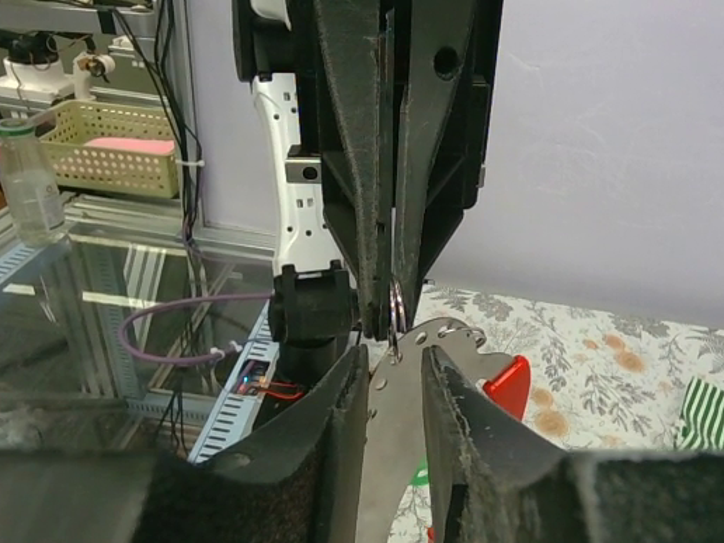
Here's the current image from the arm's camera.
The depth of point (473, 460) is 0.07 metres.
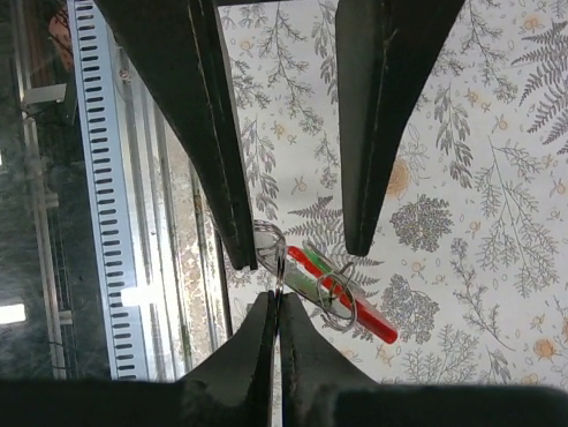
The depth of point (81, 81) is 0.48 metres.
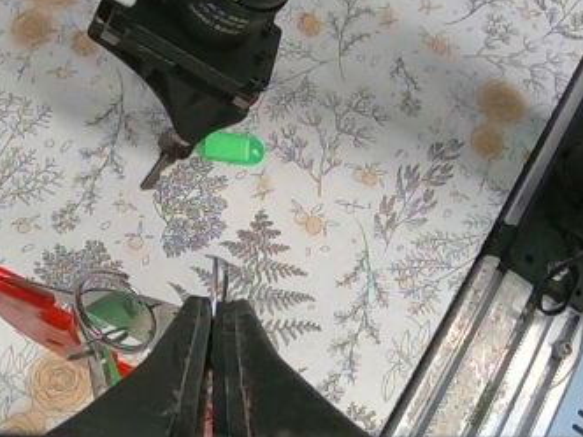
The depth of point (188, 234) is 0.45 metres.
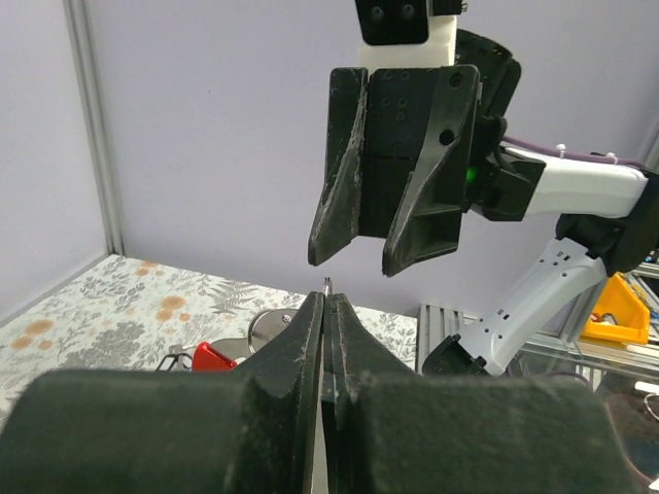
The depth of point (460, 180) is 0.22 metres.
